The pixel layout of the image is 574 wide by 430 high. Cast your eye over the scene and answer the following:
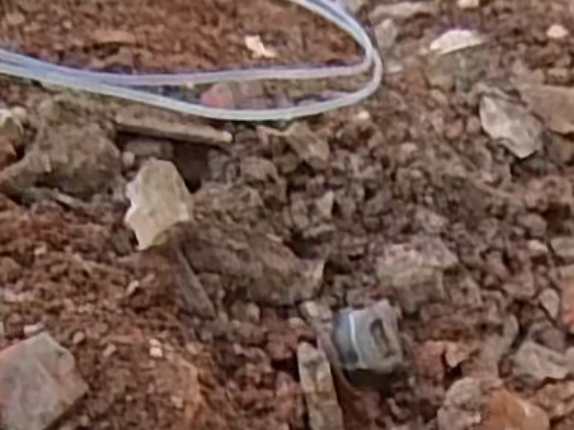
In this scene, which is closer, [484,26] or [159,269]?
[159,269]

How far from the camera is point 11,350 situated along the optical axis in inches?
23.22

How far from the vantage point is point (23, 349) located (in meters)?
0.591

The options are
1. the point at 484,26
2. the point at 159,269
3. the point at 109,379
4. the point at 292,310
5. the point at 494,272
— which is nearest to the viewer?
the point at 109,379

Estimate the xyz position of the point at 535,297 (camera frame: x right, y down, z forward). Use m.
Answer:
(0.241, 0.081, 0.921)

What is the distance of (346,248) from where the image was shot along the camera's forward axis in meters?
0.845

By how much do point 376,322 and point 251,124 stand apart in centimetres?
21.6

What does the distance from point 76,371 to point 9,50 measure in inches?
16.25

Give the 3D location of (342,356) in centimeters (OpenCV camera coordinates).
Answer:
(4.4, 11.5, 75.9)

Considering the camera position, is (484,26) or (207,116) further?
(484,26)

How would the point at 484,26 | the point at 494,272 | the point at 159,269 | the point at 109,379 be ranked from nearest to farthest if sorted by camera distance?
the point at 109,379 < the point at 159,269 < the point at 494,272 < the point at 484,26

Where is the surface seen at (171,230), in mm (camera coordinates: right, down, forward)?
(-90, 12, 723)

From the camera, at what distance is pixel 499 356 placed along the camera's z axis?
865 mm

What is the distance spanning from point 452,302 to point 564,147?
0.265 metres

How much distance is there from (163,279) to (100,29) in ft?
1.187

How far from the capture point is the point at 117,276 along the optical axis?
0.695m

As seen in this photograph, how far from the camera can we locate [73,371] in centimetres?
58.3

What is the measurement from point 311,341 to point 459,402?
0.129 metres

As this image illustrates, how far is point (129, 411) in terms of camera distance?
1.940 feet

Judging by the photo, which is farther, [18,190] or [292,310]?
[292,310]

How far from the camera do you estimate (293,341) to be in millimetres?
785

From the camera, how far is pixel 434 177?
2.900 ft

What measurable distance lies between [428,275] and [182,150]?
245 mm
